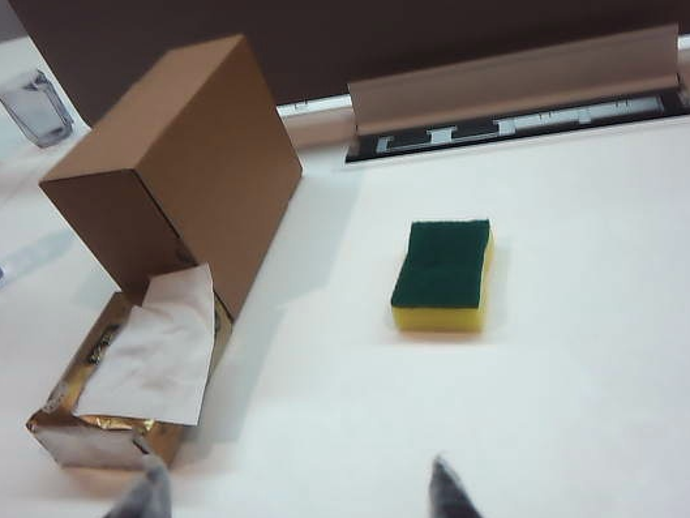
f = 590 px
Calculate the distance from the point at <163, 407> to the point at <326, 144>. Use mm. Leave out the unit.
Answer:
417
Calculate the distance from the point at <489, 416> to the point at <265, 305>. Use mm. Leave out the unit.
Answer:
233
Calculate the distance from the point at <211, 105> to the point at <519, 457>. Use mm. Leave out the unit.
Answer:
377
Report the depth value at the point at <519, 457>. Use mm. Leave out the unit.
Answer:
376
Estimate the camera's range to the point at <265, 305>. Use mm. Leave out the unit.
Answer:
547
